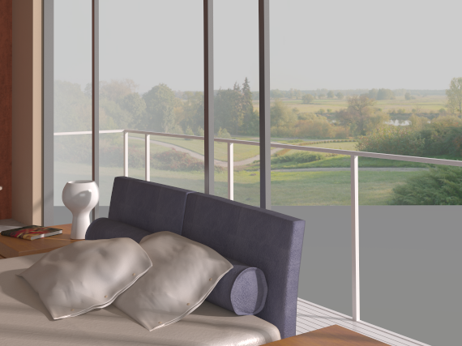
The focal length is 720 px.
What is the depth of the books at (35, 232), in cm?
449.4
